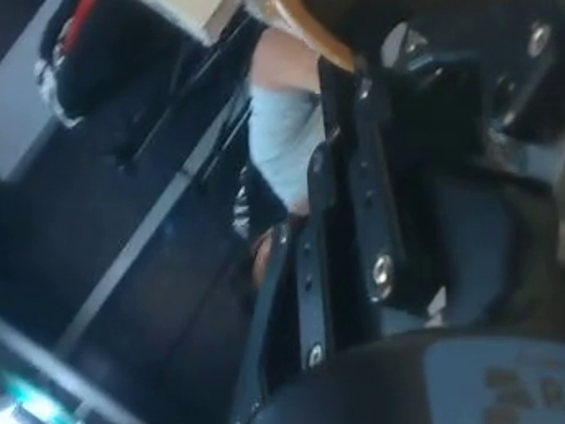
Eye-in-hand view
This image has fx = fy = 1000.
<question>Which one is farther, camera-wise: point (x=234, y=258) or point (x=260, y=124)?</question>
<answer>Point (x=234, y=258).</answer>
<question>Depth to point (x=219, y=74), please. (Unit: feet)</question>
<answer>14.9 feet.</answer>
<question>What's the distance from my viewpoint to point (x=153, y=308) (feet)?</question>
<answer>15.9 feet.</answer>
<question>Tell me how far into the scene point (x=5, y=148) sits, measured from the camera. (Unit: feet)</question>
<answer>15.5 feet.</answer>
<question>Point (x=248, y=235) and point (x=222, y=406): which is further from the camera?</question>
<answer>Point (x=222, y=406).</answer>
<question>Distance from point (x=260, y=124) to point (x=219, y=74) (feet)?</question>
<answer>8.5 feet.</answer>
